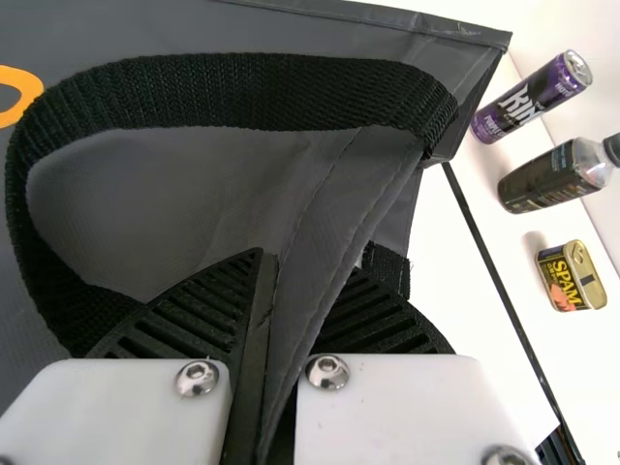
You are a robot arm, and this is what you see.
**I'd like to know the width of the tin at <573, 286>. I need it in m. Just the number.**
0.072

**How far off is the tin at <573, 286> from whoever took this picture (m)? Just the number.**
0.524

